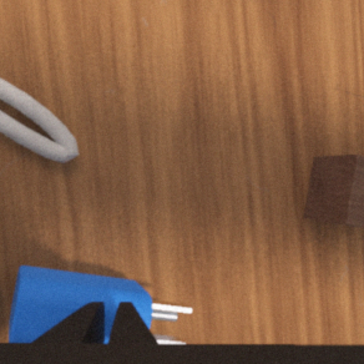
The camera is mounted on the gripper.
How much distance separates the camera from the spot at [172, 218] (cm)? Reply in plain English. Looks like 19.0 cm.
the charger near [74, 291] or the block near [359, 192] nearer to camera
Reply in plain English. The charger is closest.
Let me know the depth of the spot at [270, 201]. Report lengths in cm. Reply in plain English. Roughly 20.5 cm from the viewpoint.
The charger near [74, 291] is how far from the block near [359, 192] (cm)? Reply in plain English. The distance is about 11.7 cm.
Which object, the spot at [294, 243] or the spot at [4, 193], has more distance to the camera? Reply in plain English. Farther: the spot at [294, 243]
